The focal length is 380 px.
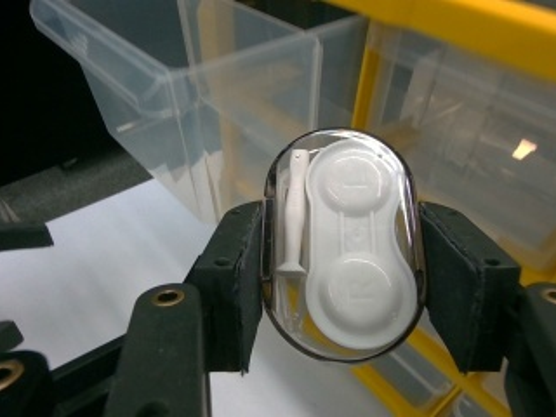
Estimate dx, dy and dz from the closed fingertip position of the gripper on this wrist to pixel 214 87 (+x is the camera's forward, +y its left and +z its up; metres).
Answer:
(0.028, 0.041, 0.050)

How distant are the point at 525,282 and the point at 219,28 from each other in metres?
0.20

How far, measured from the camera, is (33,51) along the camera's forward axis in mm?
1119

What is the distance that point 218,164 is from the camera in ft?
0.54

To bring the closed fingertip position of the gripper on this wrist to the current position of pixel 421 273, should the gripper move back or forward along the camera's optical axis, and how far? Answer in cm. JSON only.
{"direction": "back", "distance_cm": 3.0}

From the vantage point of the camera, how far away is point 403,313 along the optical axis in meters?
0.08

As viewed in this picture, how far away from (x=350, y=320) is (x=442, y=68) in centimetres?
11.9

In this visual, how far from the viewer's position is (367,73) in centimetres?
18.5

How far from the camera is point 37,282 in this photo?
41.6 centimetres

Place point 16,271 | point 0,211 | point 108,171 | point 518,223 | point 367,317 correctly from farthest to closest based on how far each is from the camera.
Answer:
point 108,171 > point 0,211 > point 16,271 > point 518,223 > point 367,317

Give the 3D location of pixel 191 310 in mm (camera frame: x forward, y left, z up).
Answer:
(63, 14, -17)

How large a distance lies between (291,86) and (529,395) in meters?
0.14

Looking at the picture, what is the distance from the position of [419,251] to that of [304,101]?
0.11m

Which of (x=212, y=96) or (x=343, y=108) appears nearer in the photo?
(x=212, y=96)

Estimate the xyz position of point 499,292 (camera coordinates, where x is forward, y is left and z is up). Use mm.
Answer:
(64, -40, -15)

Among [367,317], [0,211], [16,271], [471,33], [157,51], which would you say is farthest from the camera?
[0,211]

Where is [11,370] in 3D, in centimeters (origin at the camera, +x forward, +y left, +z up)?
(5.7, 3.8, -2.3)

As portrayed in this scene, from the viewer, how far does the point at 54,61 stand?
3.828 feet

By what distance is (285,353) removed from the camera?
1.168 ft

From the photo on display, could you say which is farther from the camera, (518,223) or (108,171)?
(108,171)

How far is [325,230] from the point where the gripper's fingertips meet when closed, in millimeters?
32

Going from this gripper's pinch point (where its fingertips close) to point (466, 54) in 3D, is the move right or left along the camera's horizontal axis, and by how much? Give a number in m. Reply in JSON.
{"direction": "right", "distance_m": 0.054}

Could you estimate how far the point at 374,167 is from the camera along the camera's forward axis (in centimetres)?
8.4

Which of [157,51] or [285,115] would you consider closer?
[285,115]

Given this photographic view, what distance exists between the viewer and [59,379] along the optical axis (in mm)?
61

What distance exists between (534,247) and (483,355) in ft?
0.38

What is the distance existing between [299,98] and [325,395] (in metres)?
0.27
